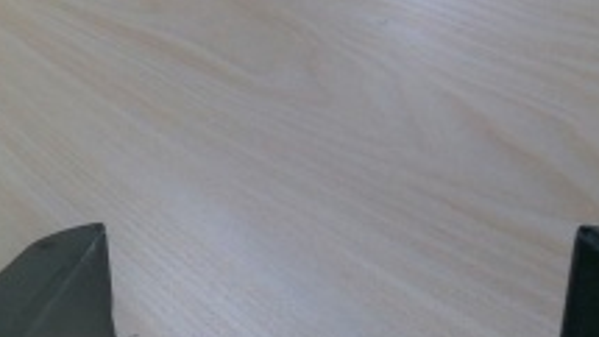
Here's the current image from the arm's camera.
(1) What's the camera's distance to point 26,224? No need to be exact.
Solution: about 8 in
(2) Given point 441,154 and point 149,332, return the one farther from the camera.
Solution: point 441,154
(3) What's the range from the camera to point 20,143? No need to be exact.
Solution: about 9 in
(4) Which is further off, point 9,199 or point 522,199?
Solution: point 9,199
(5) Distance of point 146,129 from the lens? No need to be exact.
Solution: about 9 in
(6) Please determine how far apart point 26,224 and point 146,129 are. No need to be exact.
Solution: about 2 in
